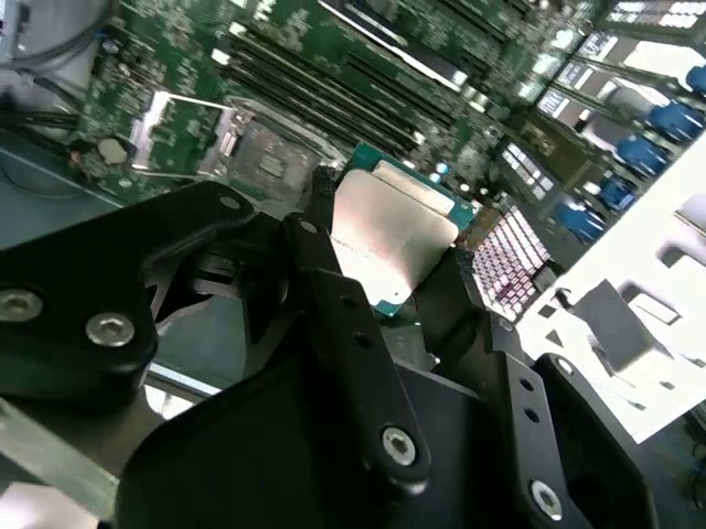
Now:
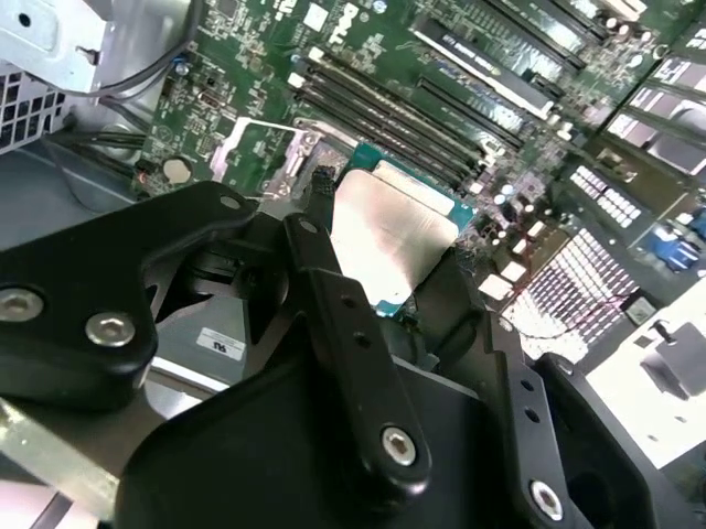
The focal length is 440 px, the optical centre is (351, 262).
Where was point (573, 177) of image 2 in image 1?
[504, 155]
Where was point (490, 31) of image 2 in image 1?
[413, 6]
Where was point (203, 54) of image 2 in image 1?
[130, 32]
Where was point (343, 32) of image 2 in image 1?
[268, 9]
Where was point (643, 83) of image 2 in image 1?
[571, 59]
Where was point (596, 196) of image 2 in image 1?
[519, 171]
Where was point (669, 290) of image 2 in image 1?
[571, 259]
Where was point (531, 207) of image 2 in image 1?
[466, 186]
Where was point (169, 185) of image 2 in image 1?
[106, 165]
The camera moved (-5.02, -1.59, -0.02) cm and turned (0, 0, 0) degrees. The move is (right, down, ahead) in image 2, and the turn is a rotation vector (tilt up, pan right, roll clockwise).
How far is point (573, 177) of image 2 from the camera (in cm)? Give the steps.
Same point in image 1: (504, 155)
Lens distortion: small
Without the rotation = (504, 155) rotated by (0, 0, 0) degrees = (504, 155)
Shift in x = 504 − 573 = -69 px
Pixels from centre = 504 − 351 = 153 px
Depth = (focal length × move right − pixels from centre × move ahead) / shift = (440 × (-5.02) − 153 × (-0.02)) / (-69) = (-2208.8 − (-3.06)) / (-69) = -2205.74 / (-69) = 32.0 cm
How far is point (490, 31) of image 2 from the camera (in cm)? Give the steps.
Same point in image 1: (413, 6)
Lens distortion: small
Without the rotation = (413, 6) rotated by (0, 0, 0) degrees = (413, 6)
Shift in x = 413 − 490 = -77 px
Pixels from centre = 413 − 351 = 62 px
Depth = (focal length × move right − pixels from centre × move ahead) / shift = (440 × (-5.02) − 62 × (-0.02)) / (-77) = (-2208.8 − (-1.24)) / (-77) = -2207.56 / (-77) = 28.7 cm
